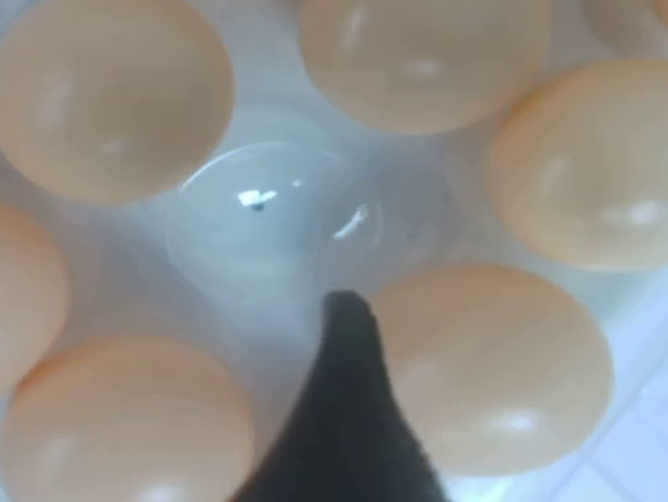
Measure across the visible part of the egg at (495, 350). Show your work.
Real size ≈ 4.0 cm
Endpoints: (473, 265), (528, 470)
Apparent size = √((528 - 473)² + (470 - 265)²) = 212 px
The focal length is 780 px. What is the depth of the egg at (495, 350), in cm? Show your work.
Depth = focal length × real size / apparent size = 780 × 4.0 / 212 = 14.7 cm
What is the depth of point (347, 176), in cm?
18.3
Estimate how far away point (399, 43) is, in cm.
14.4
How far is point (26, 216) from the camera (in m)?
0.164
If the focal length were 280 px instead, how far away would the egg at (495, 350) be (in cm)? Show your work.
Depth = focal length × real size / apparent size = 280 × 4.0 / 212 = 5.3 cm
